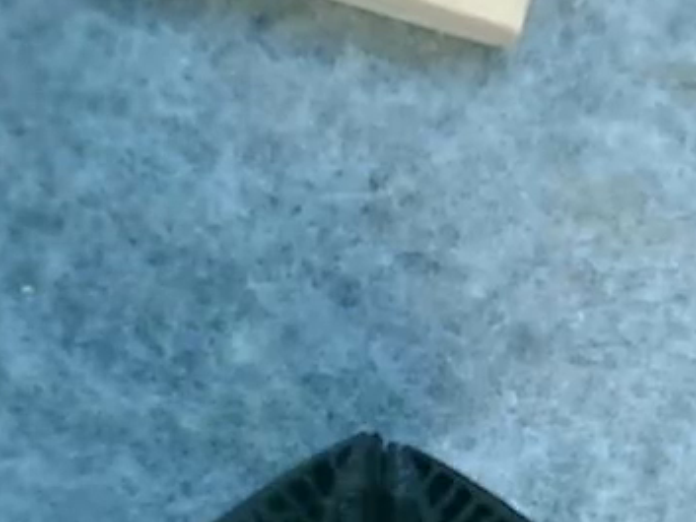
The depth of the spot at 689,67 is 12.9 centimeters.
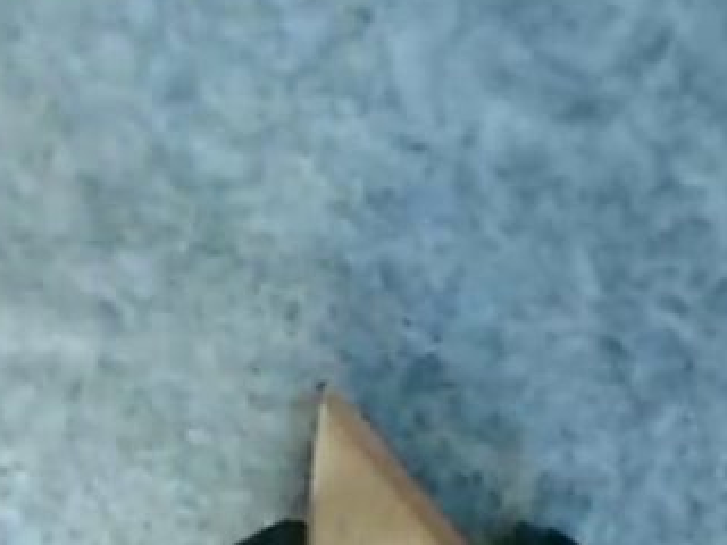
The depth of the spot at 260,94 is 9.2 centimeters.
